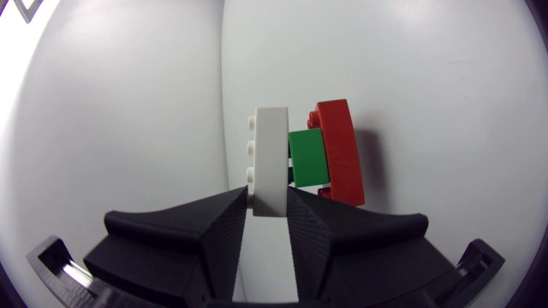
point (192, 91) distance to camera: 70.5 cm
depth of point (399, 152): 10.0 cm
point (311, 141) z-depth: 12.0 cm
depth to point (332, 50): 15.1 cm
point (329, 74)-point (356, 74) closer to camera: Point (356, 74)
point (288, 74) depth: 22.8 cm
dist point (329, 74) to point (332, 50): 2.3 cm
